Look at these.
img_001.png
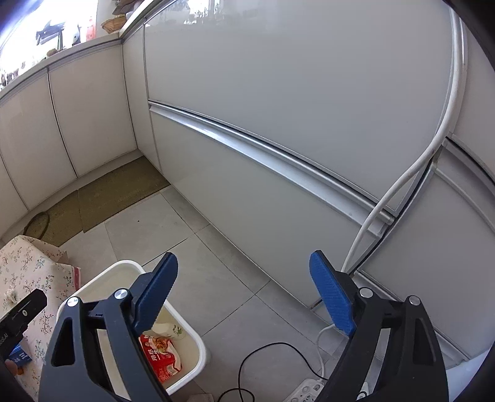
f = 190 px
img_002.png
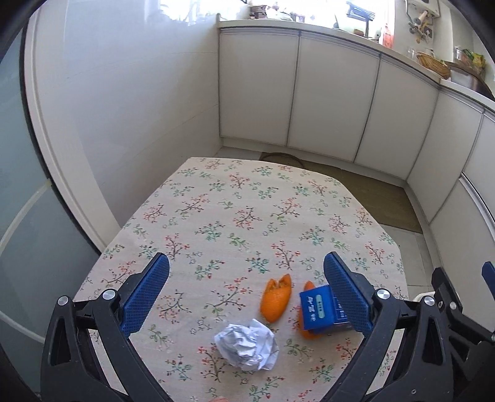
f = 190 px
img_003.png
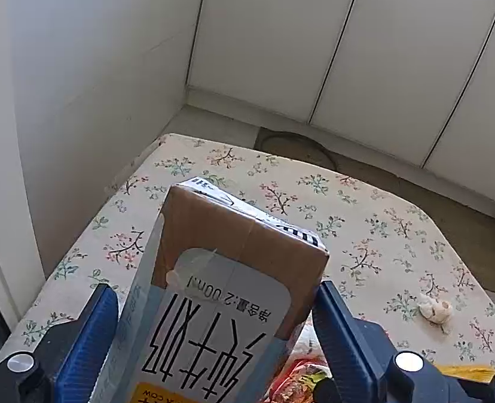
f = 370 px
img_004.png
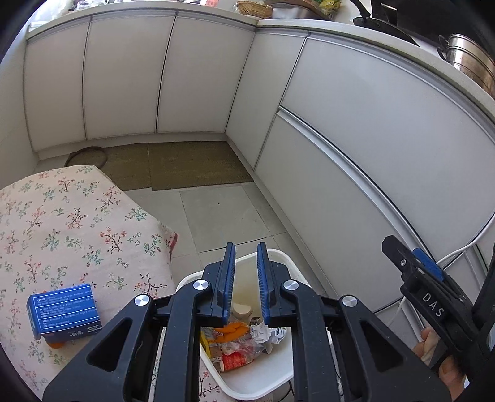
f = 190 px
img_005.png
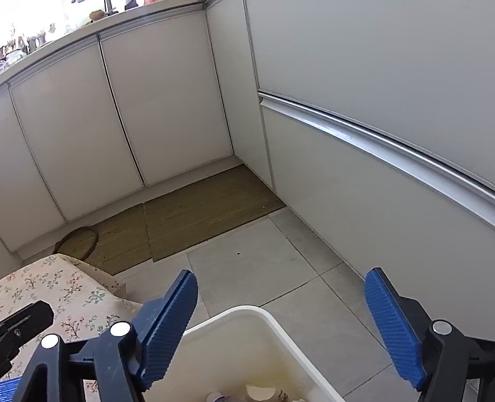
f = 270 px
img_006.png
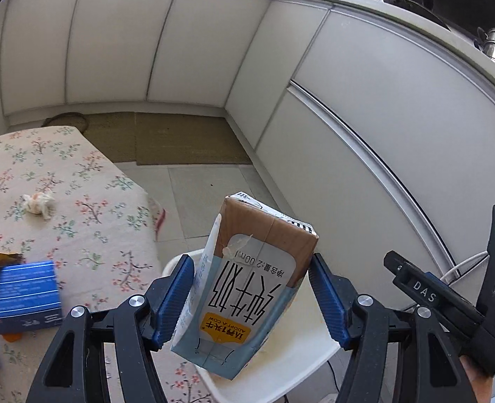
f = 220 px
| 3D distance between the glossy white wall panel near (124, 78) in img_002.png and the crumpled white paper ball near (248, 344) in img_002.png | 61.9 cm |
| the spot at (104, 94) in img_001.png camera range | 62.9 cm |
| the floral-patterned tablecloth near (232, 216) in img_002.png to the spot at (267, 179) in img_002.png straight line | 14.4 cm |
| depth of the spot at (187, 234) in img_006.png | 59.6 cm |
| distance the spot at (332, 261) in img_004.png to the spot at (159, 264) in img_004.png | 48.1 cm |
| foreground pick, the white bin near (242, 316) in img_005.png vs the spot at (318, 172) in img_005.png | The white bin near (242, 316) in img_005.png |
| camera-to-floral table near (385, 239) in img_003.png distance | 50.1 cm |
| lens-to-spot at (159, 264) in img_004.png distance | 27.4 cm |
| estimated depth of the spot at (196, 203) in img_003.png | 9.7 cm |
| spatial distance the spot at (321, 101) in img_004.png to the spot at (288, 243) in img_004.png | 53.1 cm |
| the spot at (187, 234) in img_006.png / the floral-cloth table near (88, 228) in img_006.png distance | 36.7 cm |
